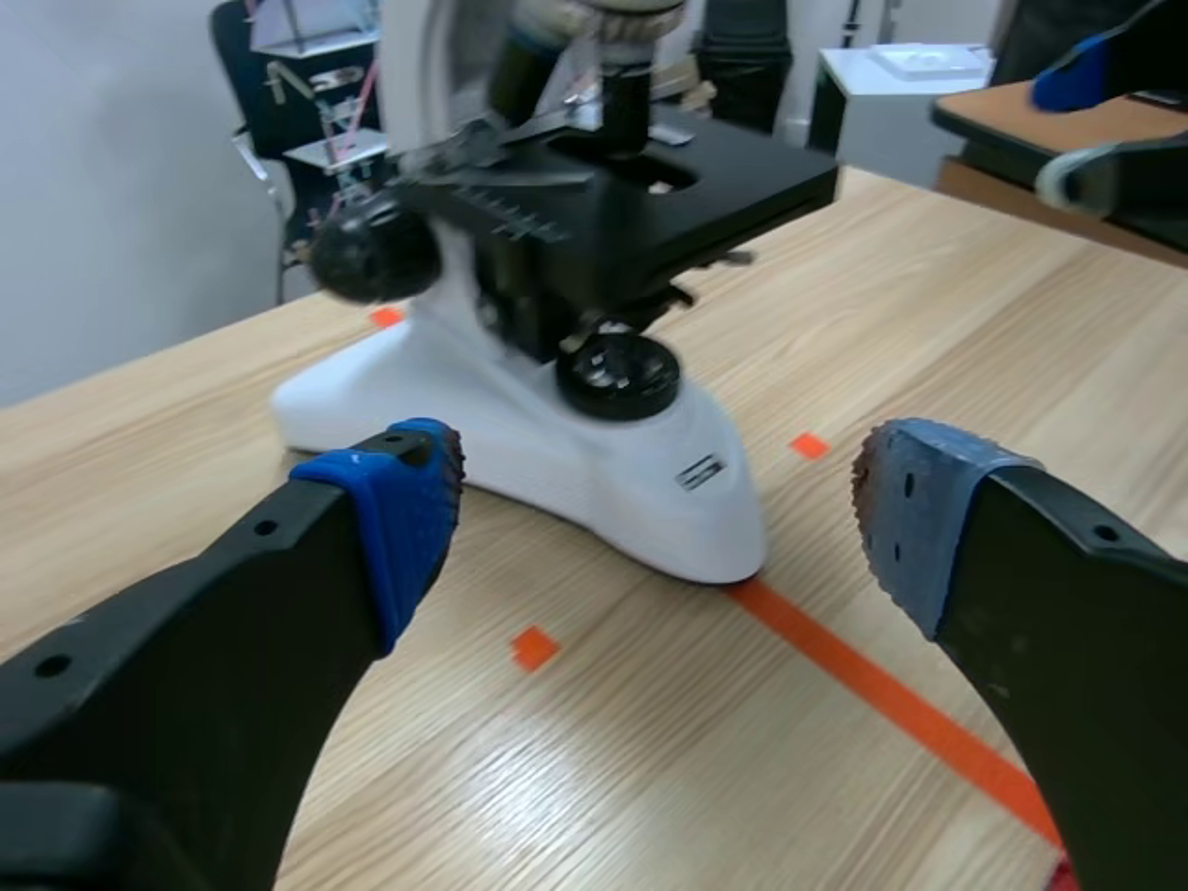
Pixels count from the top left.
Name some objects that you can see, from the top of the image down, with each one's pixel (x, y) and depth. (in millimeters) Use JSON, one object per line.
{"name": "black office chair", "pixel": [270, 129], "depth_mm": 1197}
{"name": "brown wooden desk", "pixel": [1010, 140], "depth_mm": 848}
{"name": "white microscope", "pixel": [537, 238], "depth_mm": 255}
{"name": "orange tape", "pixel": [808, 444], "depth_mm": 453}
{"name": "orange tape", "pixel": [533, 646], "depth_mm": 347}
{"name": "brown wooden desk", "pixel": [559, 710], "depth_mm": 322}
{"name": "orange tape", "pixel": [960, 748], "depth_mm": 306}

